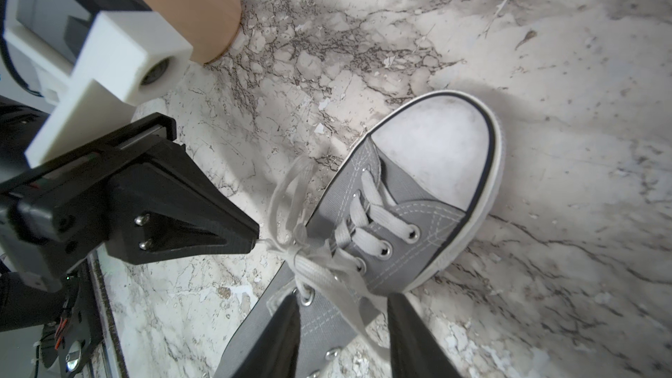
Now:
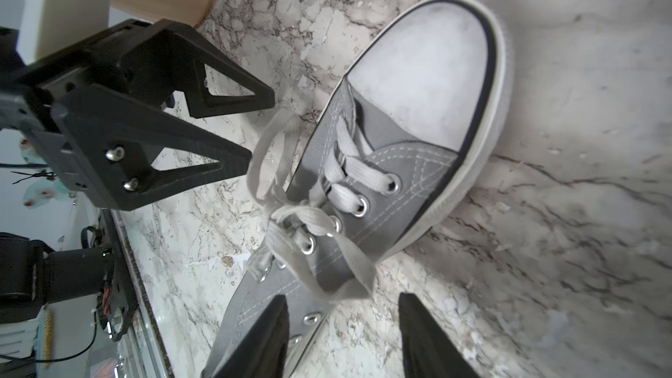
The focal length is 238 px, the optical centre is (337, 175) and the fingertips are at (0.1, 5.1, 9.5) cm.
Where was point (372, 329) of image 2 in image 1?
[377, 366]
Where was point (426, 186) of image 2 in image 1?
[440, 237]
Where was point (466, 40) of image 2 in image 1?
[474, 129]
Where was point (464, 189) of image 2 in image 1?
[466, 241]
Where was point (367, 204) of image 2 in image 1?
[390, 248]
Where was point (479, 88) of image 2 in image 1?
[483, 165]
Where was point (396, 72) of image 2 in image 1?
[418, 143]
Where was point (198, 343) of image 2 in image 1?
out of view
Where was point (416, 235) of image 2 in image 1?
[425, 277]
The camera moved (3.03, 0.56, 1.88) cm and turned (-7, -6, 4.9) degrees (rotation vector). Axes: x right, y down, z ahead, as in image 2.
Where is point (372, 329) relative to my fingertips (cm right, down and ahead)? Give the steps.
Match in image 1: (377, 366)
Lens distortion: small
With the camera's turn undone = (377, 366) rotated by (7, 6, -4.9) degrees = (413, 322)
Parallax in x = 413 - 372 = 41 px
Pixels from centre = 413 - 337 = 76 px
Depth = (focal length * move right - pixels from centre * move ahead) / parallax = (238 * 3.03 - 76 * 1.88) / 41 = (721.14 - 142.88) / 41 = 578.26 / 41 = 14.1 cm
Right of the camera ≈ 2.1 cm
Down from the camera ≈ 8.5 cm
Offset = (right, down, depth) - fingertips = (2.1, 8.5, 14.1) - (0.1, 5.1, 9.5) = (2.0, 3.4, 4.6) cm
Between the fingers? no
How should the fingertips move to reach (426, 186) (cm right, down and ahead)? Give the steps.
Match in image 1: (440, 237)
Lens distortion: small
With the camera's turn undone = (440, 237) rotated by (7, 6, -4.9) degrees = (472, 199)
Parallax in x = 472 - 426 = 46 px
Pixels from centre = 472 - 337 = 135 px
Depth = (focal length * move right - pixels from centre * move ahead) / parallax = (238 * 3.03 - 135 * 1.88) / 46 = (721.14 - 253.8) / 46 = 467.34 / 46 = 10.2 cm
Right of the camera = (x - centre x) * depth / focal length = (426 - 337) * 10.2 / 238 = 3.8 cm
Down from the camera = (y - centre y) * depth / focal length = (186 - 175) * 10.2 / 238 = 0.5 cm
Offset = (right, down, depth) - fingertips = (3.8, 0.5, 10.2) - (0.1, 5.1, 9.5) = (3.7, -4.6, 0.7) cm
Between the fingers? no
